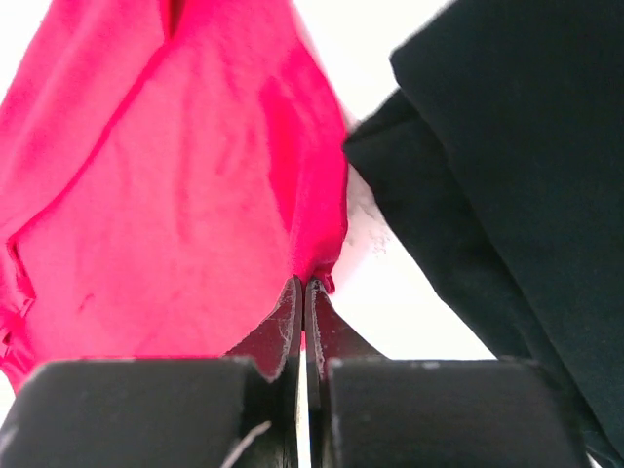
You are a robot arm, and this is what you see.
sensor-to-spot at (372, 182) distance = 161 mm
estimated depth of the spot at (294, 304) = 114 mm
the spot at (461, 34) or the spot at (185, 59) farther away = The spot at (185, 59)
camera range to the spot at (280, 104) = 190 mm
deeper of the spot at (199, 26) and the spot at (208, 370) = The spot at (199, 26)
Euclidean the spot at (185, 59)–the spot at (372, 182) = 140 mm
